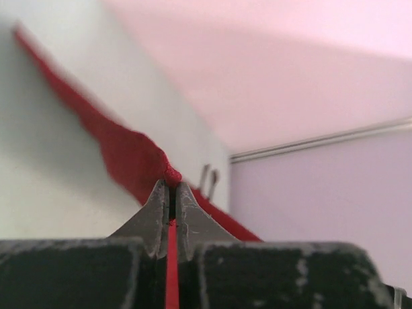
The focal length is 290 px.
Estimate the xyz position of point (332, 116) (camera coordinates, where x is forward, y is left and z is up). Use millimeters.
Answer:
(976, -405, 123)

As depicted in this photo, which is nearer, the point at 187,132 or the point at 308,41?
the point at 308,41

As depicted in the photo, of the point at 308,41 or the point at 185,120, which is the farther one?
the point at 185,120

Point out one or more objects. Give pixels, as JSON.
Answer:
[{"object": "napkin", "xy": [116, 148]}]

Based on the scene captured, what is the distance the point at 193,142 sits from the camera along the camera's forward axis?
3.180 feet

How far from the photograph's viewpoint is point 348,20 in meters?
0.694

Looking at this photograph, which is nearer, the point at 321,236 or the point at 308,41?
the point at 308,41

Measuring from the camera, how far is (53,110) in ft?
1.639

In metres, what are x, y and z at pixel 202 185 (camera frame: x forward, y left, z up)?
(0.961, 0.016, -0.101)

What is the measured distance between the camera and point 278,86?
869 mm

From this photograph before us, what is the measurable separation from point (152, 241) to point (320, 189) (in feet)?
3.328

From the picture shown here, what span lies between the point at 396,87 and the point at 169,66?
0.646 meters

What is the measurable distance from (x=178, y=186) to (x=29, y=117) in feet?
1.414

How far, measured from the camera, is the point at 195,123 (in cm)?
101.0

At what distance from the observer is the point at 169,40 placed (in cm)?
73.8

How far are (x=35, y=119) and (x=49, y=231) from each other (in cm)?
18.7

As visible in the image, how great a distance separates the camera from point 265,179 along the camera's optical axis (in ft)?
3.677

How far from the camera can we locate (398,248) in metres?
0.829
